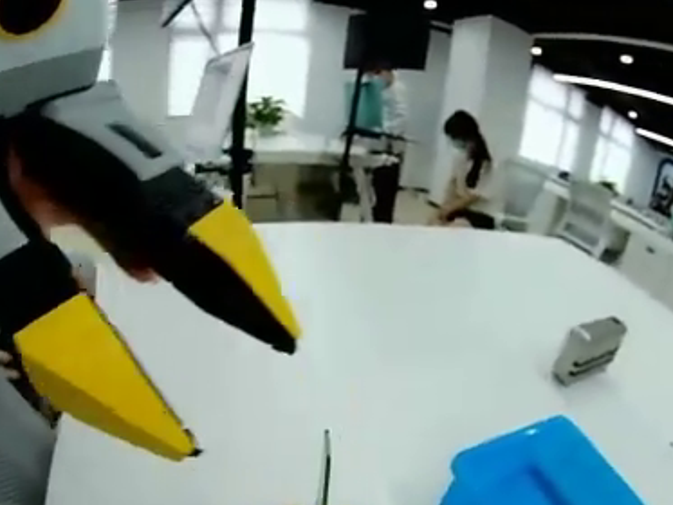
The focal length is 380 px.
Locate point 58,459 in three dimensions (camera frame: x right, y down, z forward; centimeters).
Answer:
(-20.6, 14.2, 19.5)

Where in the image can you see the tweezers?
(323,486)

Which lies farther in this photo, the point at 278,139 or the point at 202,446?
the point at 278,139

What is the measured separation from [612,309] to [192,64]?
15.385ft

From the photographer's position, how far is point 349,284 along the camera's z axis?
1.723ft

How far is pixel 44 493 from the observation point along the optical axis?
18.7 cm

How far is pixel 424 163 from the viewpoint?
5.104 meters

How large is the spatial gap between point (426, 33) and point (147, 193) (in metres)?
1.866

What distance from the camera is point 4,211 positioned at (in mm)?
71

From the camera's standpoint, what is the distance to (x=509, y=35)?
3.475m

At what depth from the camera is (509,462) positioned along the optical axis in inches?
8.99

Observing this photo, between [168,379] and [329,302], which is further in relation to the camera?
[329,302]

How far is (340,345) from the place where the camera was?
1.263 feet

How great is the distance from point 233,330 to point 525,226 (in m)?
2.306

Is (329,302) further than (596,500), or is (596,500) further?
(329,302)

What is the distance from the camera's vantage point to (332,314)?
442mm

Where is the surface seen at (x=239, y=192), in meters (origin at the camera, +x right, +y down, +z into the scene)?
(-0.235, -0.153, 0.910)

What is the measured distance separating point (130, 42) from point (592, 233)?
5099 millimetres
